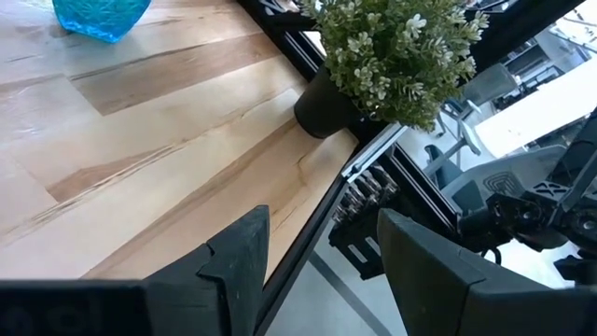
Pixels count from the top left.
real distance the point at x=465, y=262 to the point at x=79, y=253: 20.5 cm.
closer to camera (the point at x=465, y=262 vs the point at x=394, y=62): The point at x=465, y=262.
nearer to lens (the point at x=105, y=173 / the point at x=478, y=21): The point at x=105, y=173.
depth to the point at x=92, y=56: 25.1 cm.
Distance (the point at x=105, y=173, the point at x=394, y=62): 26.0 cm.
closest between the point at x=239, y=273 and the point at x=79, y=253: The point at x=239, y=273.
